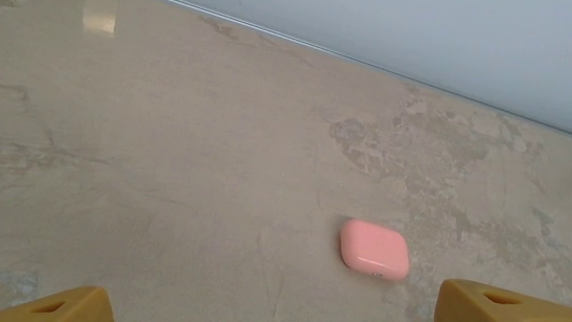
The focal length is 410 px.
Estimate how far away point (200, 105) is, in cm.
38.9
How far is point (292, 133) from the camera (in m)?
0.413
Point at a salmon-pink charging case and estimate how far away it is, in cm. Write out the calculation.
Location: (374, 249)
Endpoints: (340, 241), (408, 258)
Apparent span = √((408 − 340)² + (258 − 241)²) = 70 px
Physical span ≈ 5.9 cm
Depth = focal length × physical span / apparent span = 410 × 5.9 / 70 = 34.6 cm
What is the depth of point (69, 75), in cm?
35.1
